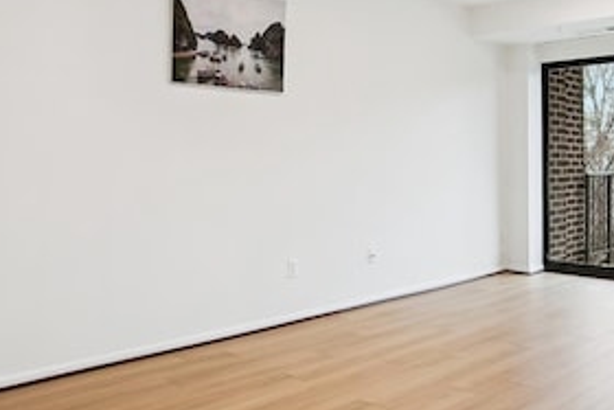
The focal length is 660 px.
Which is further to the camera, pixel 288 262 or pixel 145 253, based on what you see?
pixel 288 262

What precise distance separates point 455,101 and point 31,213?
367cm

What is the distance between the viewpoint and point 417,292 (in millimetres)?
5426

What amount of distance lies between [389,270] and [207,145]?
6.32ft

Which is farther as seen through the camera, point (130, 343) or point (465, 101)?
point (465, 101)

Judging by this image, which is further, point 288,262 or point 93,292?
point 288,262

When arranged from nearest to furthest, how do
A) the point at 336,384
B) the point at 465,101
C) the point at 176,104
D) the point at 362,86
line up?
the point at 336,384 < the point at 176,104 < the point at 362,86 < the point at 465,101

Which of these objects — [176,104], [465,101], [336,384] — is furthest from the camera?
[465,101]

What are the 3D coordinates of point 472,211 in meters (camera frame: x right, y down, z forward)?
(1.55, 0.05, 5.98)

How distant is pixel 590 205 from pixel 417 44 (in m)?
2.47

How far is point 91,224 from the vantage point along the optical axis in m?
3.60

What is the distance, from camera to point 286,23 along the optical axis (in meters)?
4.37

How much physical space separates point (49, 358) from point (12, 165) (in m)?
0.98

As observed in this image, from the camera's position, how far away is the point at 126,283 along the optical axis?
12.3ft

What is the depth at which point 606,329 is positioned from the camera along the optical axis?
160 inches

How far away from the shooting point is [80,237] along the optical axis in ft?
11.7

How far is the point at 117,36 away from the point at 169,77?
1.19 ft

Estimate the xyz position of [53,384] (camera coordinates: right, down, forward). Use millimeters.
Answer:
(-1206, 861, 3444)

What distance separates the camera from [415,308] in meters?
4.91

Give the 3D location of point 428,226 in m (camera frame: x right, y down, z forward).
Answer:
(1.05, 0.18, 5.54)

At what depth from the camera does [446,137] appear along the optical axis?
18.6 ft

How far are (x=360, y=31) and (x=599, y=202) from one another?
3051mm

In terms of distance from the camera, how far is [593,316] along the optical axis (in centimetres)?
443
